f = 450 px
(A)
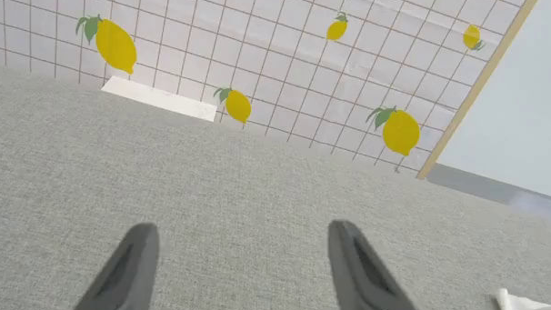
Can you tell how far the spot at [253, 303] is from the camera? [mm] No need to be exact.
In this image, the depth of the spot at [253, 303] is roughly 224 millimeters.

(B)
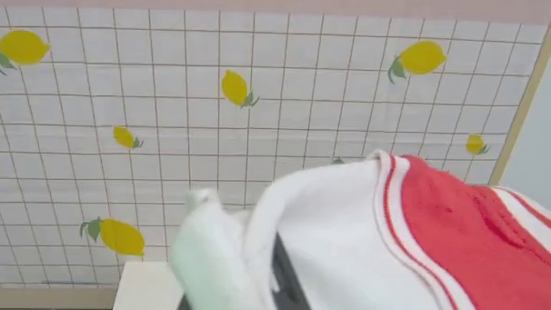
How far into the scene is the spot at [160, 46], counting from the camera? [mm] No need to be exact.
The depth of the spot at [160, 46] is 659 millimeters.

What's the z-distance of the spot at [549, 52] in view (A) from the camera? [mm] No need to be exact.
The camera sees the spot at [549, 52] in view (A) at a depth of 1072 millimeters.

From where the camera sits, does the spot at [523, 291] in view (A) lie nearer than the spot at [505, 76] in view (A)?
Yes

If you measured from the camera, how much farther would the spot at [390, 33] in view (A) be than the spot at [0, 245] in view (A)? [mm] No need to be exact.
The distance from the camera to the spot at [390, 33] in view (A) exceeds that to the spot at [0, 245] in view (A) by 649 millimeters.

